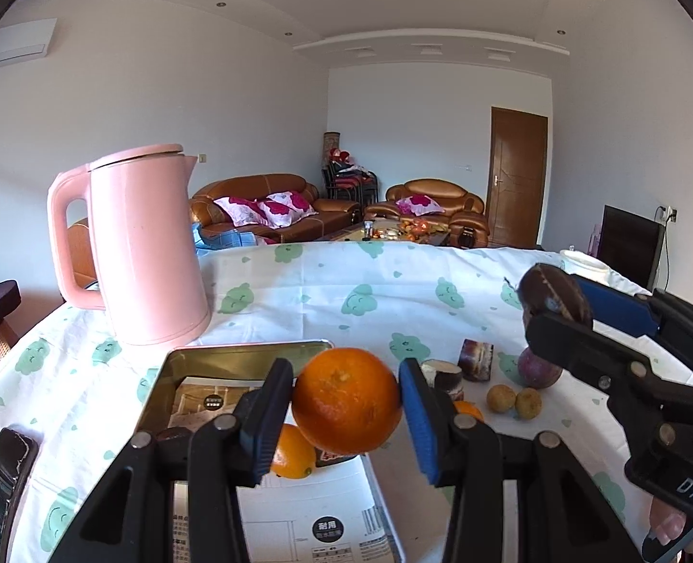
### How far is the pink kettle at [138, 246] from the table at [354, 294]? Give it in centimetres.
29.2 cm.

### What distance is the open metal tin at [239, 354] from the camera at? Give it in centimetres.
24.2 cm.

### Is the pink kettle at [138, 246] farther from the camera than the table at [354, 294], or is it the other way around?
The table.

### Give me the depth of point [420, 499]. Give it in centimetres.
14.9 cm.

### How much extra distance from the camera does point [304, 225] have compared with the purple round fruit at [539, 371]? Give it in centimetres.
250.9 cm.

